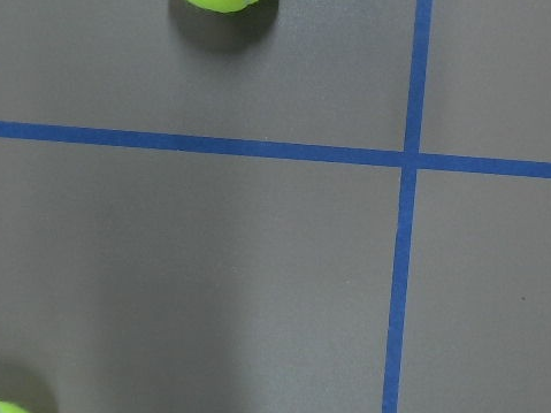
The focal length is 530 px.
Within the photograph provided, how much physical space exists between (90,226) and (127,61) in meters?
0.11

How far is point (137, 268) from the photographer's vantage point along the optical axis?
13.58 inches

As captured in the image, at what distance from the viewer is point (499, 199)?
1.114 ft

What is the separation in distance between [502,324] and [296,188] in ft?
0.53

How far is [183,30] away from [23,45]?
3.99 inches

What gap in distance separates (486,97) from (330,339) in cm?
18.6

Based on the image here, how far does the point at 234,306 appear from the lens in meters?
0.34

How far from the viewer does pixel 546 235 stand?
1.112 ft

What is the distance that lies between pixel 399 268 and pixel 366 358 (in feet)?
0.21

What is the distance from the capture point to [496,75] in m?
0.34

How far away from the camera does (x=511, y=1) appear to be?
338 mm

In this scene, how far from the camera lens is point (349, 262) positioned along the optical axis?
1.123 ft

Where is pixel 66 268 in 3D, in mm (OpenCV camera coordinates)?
(-134, 40, 346)

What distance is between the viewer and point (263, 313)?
34.3 cm

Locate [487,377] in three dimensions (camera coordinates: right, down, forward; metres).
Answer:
(0.140, 0.113, 0.341)

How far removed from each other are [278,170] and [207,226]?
0.06m

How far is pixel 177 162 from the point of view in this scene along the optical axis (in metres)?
0.34

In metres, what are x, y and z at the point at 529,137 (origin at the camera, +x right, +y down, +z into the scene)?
(0.165, -0.045, 0.339)
